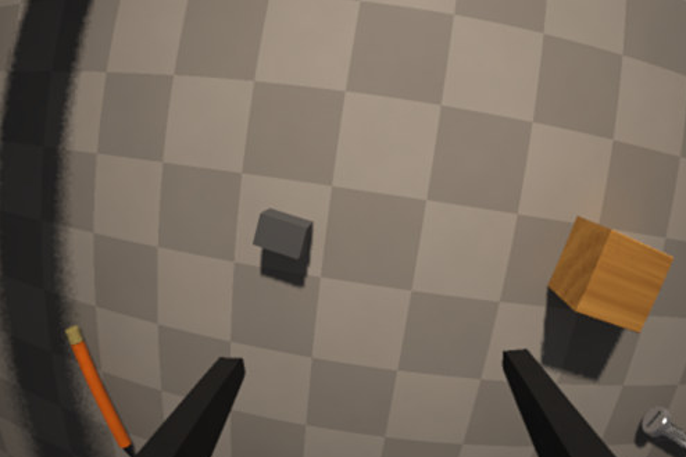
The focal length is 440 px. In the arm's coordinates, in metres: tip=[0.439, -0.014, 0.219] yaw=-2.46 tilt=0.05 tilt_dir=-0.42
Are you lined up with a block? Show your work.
Block: pixel (282, 232)
Going straight down, the gripper lands at: (382, 257)
Offset right in the picture ≈ -0.052 m
Offset up in the picture ≈ 0.019 m
Picture right, in the arm's axes = (cos(yaw), sin(yaw)) = (cos(-2.46), sin(-2.46)) = (-0.777, -0.630)
Picture up, in the arm's axes = (-sin(yaw), cos(yaw)) = (0.630, -0.777)
Move = offset right × picture right + offset up × picture up = -0.052 × (-0.777, -0.630) + 0.019 × (0.630, -0.777) = (0.052, 0.018) m
Goal = tip + move = (0.439, -0.014) + (0.052, 0.018) = (0.491, 0.004) m
Length of the move = √(0.052² + 0.018²) = 0.055 m
Lined up (within 0.02 m)? 0.055 ≥ 0.02, so no
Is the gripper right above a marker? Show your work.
Marker: pixel (99, 389)
Going straight down, the gripper lands at: (382, 257)
Offset right in the picture ≈ -0.216 m
Offset up in the picture ≈ -0.100 m
Picture right, in the arm's axes = (cos(yaw), sin(yaw)) = (cos(-2.46), sin(-2.46)) = (-0.777, -0.630)
Picture up, in the arm's axes = (-sin(yaw), cos(yaw)) = (0.630, -0.777)
Move = offset right × picture right + offset up × picture up = -0.216 × (-0.777, -0.630) + (-0.100) × (0.630, -0.777) = (0.105, 0.214) m
Goal = tip + move = (0.439, -0.014) + (0.105, 0.214) = (0.544, 0.200) m
Length of the move = √(0.105² + 0.214²) = 0.238 m
Lined up (within 0.02 m)? 0.238 ≥ 0.02, so no
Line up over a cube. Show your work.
Cube: pixel (608, 275)
Going straight down, the gripper lands at: (382, 257)
Offset right in the picture ≈ 0.118 m
Offset up in the picture ≈ -0.004 m
Picture right, in the arm's axes = (cos(yaw), sin(yaw)) = (cos(-2.46), sin(-2.46)) = (-0.777, -0.630)
Picture up, in the arm's axes = (-sin(yaw), cos(yaw)) = (0.630, -0.777)
Move = offset right × picture right + offset up × picture up = 0.118 × (-0.777, -0.630) + (-0.004) × (0.630, -0.777) = (-0.094, -0.071) m
Goal = tip + move = (0.439, -0.014) + (-0.094, -0.071) = (0.345, -0.085) m
Length of the move = √((-0.094)² + (-0.071)²) = 0.118 m
Lined up already (within 0.02 m)? 0.118 ≥ 0.02, so no
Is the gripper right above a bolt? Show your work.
Bolt: pixel (663, 425)
Going straight down, the gripper lands at: (382, 257)
Offset right in the picture ≈ 0.196 m
Offset up in the picture ≈ -0.132 m
Picture right, in the arm's axes = (cos(yaw), sin(yaw)) = (cos(-2.46), sin(-2.46)) = (-0.777, -0.630)
Picture up, in the arm's axes = (-sin(yaw), cos(yaw)) = (0.630, -0.777)
Move = offset right × picture right + offset up × picture up = 0.196 × (-0.777, -0.630) + (-0.132) × (0.630, -0.777) = (-0.235, -0.021) m
Goal = tip + move = (0.439, -0.014) + (-0.235, -0.021) = (0.204, -0.035) m
Length of the move = √((-0.235)² + (-0.021)²) = 0.236 m
Lined up (within 0.02 m)? 0.236 ≥ 0.02, so no
